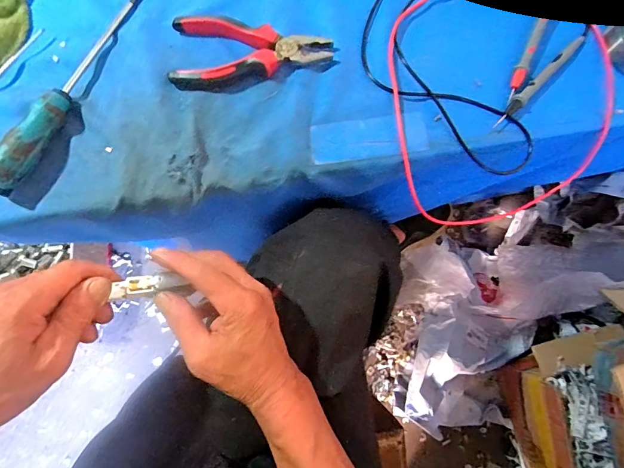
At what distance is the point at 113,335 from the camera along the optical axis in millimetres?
926

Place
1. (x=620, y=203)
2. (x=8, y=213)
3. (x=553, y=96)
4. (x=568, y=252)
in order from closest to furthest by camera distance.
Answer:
(x=8, y=213), (x=553, y=96), (x=620, y=203), (x=568, y=252)

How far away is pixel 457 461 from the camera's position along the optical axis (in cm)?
87.2

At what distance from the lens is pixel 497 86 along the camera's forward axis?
1.231 ft

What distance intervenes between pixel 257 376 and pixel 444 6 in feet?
1.34

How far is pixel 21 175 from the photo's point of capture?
33.0 cm

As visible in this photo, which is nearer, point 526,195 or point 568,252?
point 568,252

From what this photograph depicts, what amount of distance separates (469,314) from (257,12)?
2.642 feet

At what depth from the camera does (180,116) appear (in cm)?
36.0

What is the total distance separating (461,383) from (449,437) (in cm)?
14.3

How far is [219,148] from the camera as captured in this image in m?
0.36

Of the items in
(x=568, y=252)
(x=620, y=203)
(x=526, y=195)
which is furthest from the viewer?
(x=526, y=195)

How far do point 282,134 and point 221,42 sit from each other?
118 millimetres

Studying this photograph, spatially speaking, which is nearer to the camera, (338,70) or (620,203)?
(338,70)

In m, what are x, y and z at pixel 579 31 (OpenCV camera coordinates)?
(0.283, -0.214, 0.394)

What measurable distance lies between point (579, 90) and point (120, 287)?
47.6 cm

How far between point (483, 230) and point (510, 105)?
26.34 inches

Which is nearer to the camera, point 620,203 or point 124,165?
point 124,165

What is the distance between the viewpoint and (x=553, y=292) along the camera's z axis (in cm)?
74.2

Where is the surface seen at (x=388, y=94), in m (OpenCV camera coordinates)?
(0.076, -0.140, 0.373)

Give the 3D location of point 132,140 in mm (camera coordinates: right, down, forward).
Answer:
(-172, -90, 357)

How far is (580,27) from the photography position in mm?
394

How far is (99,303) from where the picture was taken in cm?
28.1
